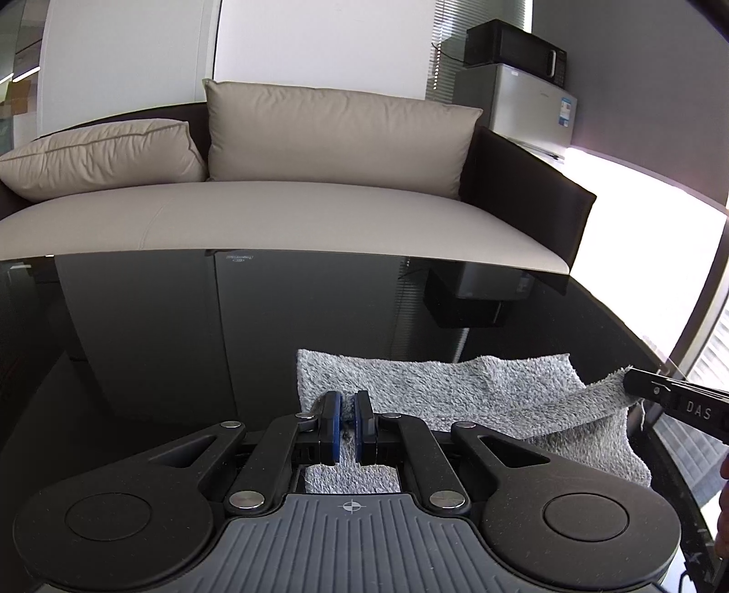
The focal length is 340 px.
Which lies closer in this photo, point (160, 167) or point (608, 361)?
point (608, 361)

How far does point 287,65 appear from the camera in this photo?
1095 millimetres

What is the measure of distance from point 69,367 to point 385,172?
3.514 ft

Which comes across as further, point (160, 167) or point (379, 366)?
point (160, 167)

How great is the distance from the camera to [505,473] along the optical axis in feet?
0.220

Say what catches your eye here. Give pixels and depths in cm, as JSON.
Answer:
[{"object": "glossy black table", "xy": [182, 342], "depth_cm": 28.4}, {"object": "grey towel", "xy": [433, 383], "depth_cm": 26.4}]

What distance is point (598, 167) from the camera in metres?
1.103

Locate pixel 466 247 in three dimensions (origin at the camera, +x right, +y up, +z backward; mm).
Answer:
(245, 153, -672)

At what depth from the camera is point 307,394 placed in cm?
24.2

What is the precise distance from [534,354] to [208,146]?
1218 mm

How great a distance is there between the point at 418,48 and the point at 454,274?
1.258 metres

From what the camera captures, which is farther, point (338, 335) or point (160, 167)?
point (160, 167)

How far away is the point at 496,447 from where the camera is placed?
8.6cm

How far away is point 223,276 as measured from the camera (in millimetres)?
393

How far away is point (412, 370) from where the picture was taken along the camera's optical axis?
27.5 centimetres

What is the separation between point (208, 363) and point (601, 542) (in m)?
0.279

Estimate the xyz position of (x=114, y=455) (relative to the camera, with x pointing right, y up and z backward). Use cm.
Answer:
(-15.8, -9.1, -17.7)

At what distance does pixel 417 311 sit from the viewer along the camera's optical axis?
1.191 feet
